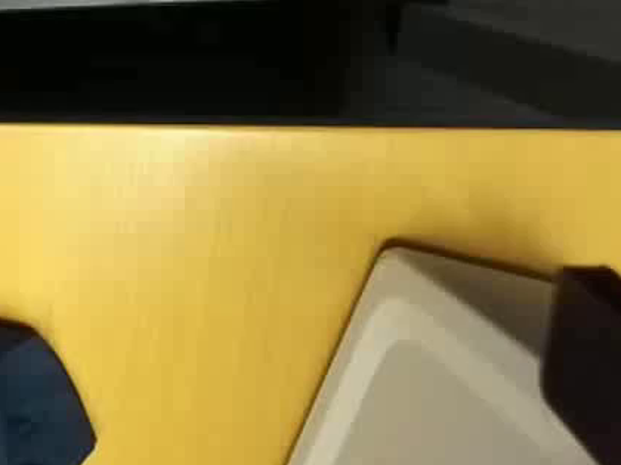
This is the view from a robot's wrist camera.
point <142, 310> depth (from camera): 27.0 inches.
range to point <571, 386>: 6.6 inches.
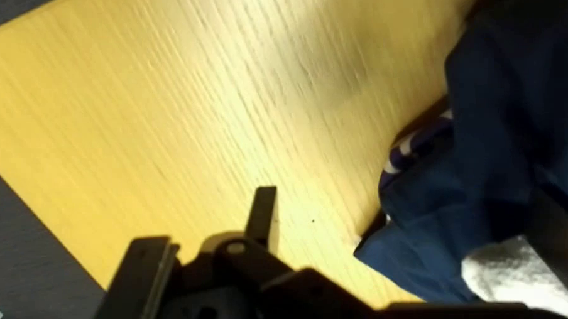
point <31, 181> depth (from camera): 12.0 inches.
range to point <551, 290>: 6.3 inches.
